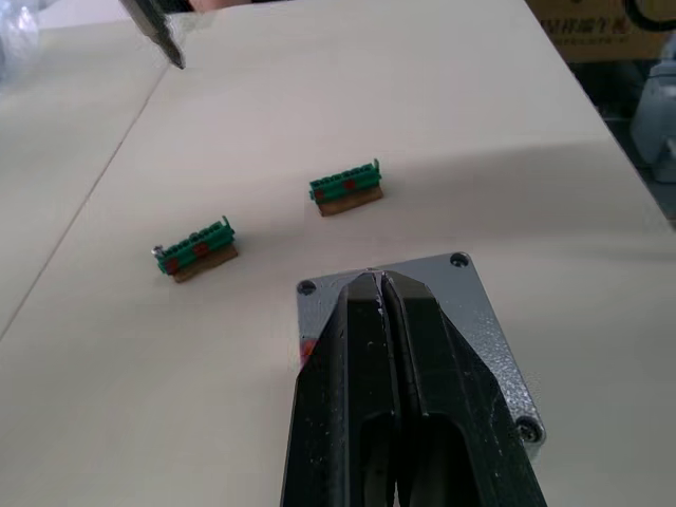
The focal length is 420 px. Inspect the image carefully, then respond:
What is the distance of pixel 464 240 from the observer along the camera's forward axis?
246 millimetres

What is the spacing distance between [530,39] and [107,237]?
408mm

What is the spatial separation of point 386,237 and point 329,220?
0.041 m

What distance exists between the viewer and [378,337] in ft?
0.227

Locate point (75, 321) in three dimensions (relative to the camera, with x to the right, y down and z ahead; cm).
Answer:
(-16.0, 4.1, 24.7)

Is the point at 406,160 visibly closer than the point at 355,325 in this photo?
No

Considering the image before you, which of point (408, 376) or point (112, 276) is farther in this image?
point (112, 276)

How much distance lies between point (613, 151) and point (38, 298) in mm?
396

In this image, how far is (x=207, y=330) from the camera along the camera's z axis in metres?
0.230

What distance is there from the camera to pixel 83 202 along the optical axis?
1.051 ft

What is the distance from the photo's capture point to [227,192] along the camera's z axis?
30.2 centimetres

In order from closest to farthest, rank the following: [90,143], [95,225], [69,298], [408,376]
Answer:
1. [408,376]
2. [69,298]
3. [95,225]
4. [90,143]

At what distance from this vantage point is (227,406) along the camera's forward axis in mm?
200

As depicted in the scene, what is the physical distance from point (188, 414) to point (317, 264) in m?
0.107

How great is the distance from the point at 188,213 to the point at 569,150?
0.272 m

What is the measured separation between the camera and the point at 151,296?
25.1 centimetres

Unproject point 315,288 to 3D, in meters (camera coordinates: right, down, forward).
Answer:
(-0.010, 0.014, 0.169)

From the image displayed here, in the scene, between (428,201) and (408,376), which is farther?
(428,201)

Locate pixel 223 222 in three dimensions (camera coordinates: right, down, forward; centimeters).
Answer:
(-8.0, -2.1, 28.3)

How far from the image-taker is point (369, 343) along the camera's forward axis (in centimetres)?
6.8

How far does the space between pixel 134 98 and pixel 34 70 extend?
7.37 inches

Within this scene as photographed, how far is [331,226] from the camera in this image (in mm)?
269

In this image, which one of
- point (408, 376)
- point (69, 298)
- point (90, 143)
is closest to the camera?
point (408, 376)
